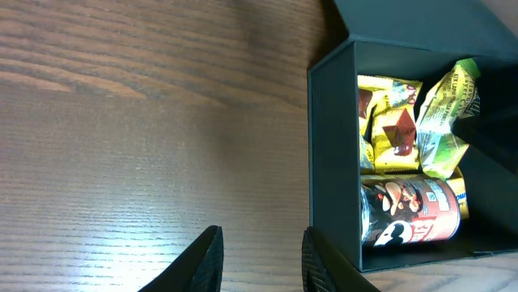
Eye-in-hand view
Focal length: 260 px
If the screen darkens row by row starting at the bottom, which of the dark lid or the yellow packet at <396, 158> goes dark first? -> the yellow packet
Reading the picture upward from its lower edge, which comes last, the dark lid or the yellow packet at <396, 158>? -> the dark lid
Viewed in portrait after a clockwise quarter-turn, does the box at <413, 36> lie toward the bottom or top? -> bottom
